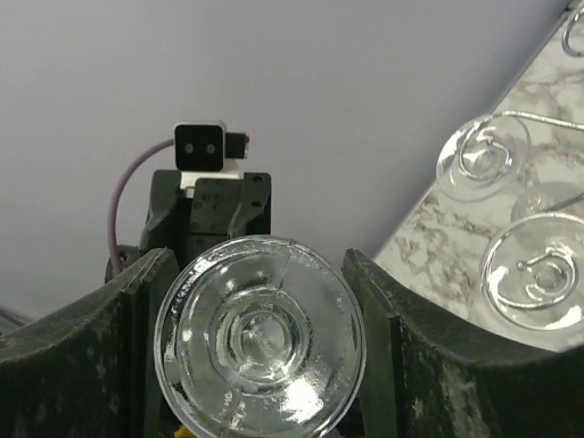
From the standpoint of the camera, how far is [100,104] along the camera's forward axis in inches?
24.83

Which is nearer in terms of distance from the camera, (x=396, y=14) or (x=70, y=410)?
(x=70, y=410)

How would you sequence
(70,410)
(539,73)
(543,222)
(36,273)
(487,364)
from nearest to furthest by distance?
(487,364)
(70,410)
(543,222)
(36,273)
(539,73)

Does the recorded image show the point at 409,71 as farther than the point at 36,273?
Yes

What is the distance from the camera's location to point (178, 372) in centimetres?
11.7

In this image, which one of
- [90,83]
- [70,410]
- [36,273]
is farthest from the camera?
[36,273]

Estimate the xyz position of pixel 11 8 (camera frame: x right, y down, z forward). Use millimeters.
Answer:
(-367, -276, 555)

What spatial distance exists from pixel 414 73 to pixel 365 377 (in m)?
0.76

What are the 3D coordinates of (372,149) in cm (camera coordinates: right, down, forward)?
(14.6, -12.6, 81.0)

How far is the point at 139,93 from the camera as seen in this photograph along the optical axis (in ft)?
2.11

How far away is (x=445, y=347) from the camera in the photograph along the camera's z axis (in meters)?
0.07

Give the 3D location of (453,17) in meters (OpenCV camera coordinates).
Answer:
(0.282, -0.351, 0.768)

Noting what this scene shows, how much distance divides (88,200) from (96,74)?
0.19m

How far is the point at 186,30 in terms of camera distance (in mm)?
633

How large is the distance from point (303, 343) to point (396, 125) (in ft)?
2.44

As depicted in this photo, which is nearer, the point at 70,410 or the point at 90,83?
the point at 70,410

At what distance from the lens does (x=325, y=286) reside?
0.12m

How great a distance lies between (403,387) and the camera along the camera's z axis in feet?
0.25

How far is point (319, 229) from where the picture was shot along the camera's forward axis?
834mm

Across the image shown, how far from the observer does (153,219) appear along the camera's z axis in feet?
0.94

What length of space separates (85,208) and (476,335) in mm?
697

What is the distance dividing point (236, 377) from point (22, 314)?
730 mm

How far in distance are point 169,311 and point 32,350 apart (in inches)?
2.09
